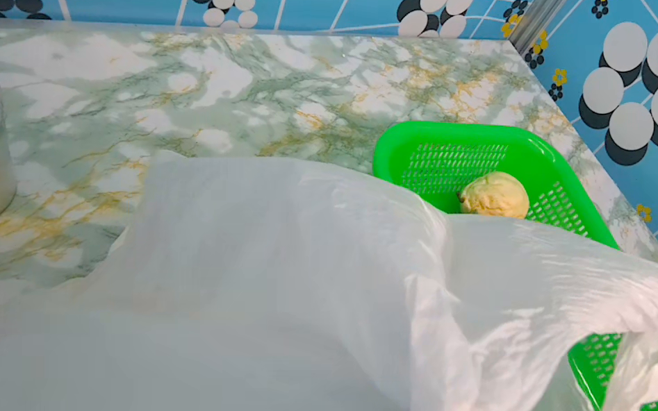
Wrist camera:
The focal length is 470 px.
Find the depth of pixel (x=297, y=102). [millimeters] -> 555
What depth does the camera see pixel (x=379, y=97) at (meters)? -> 0.609
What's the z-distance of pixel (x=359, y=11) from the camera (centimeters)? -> 66.6
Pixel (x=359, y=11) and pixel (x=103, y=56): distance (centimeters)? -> 33.2
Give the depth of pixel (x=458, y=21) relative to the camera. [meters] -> 0.762
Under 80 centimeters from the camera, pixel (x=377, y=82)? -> Yes
